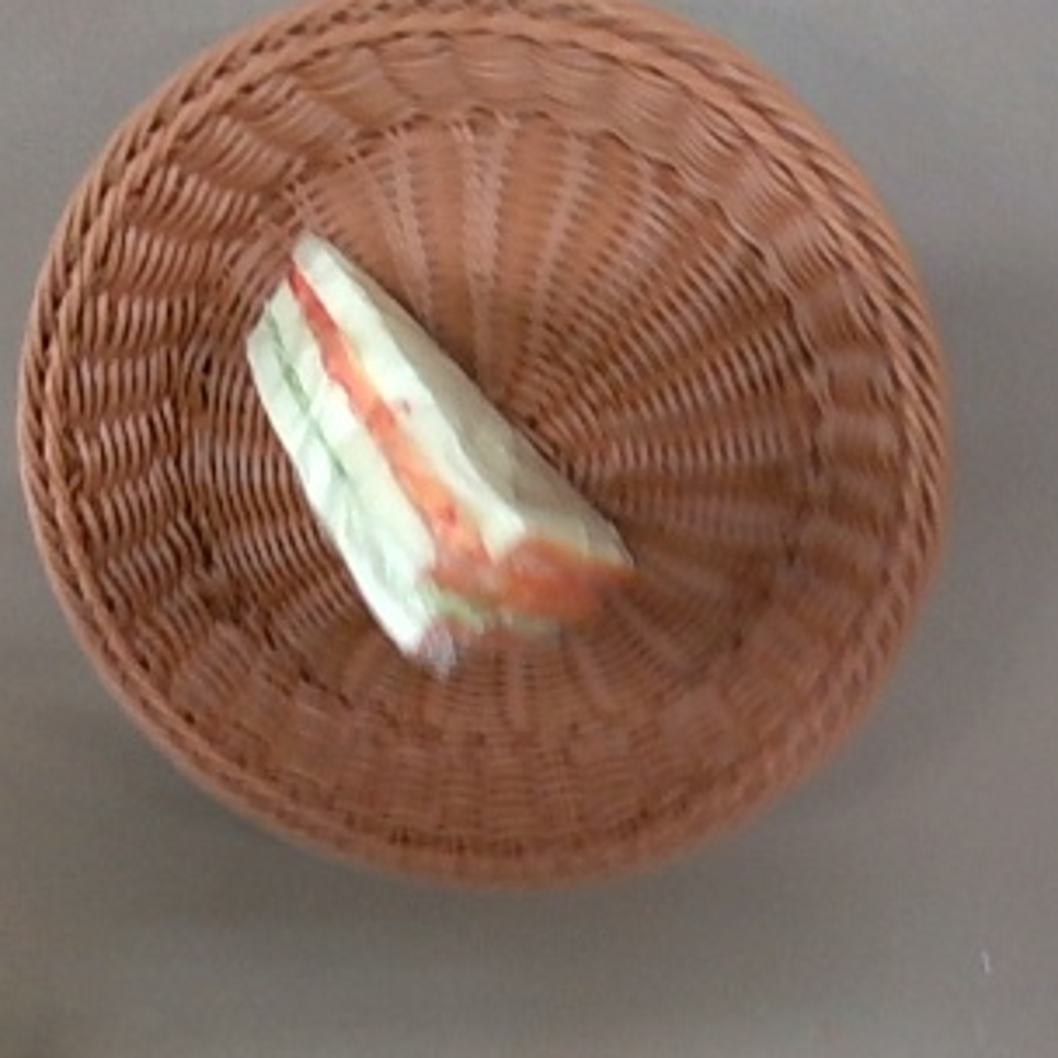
Would you mind estimating how wide the sandwich at (429,478) is?
Options: 23.3 centimetres | 6.4 centimetres | 12.3 centimetres | 44.4 centimetres
6.4 centimetres
Camera-to-sandwich at (429,478) range?
Options: 37.1 centimetres | 25.1 centimetres | 17.0 centimetres
37.1 centimetres
